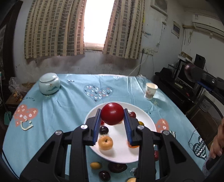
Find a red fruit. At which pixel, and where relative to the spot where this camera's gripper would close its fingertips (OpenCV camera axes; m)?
(112,115), offset (0.001, -0.002, -0.029)

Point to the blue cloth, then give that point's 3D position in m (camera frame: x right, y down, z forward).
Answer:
[67, 108], at (-0.191, 0.086, 0.327)

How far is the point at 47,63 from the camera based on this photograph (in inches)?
33.66

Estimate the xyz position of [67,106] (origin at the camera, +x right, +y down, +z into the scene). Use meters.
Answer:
(-0.196, 0.079, 0.338)

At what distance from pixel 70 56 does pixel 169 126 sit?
3.737 ft

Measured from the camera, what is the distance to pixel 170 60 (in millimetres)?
1232

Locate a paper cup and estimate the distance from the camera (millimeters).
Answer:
(150, 91), 445 millimeters

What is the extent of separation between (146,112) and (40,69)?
4.234ft

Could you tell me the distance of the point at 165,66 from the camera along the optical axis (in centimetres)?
127.3

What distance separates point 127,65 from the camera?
1154mm

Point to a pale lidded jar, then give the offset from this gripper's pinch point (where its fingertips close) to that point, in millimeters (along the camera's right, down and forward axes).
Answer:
(49, 83), offset (-316, -61, 221)

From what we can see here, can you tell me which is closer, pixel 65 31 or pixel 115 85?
pixel 115 85

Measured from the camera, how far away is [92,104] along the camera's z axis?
1.260 feet

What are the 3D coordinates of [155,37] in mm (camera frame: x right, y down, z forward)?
(660, -765, 1003)

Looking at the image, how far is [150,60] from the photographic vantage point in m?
1.179

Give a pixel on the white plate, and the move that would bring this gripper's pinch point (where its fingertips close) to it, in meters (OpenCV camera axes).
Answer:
(145,118), offset (0.140, 0.089, 0.191)

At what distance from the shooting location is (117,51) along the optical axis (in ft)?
2.921

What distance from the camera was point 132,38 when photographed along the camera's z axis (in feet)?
2.698

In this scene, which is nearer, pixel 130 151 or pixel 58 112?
pixel 130 151

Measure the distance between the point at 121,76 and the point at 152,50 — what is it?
33.47 inches

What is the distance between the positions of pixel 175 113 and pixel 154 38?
1.134 m

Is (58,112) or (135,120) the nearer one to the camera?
(135,120)
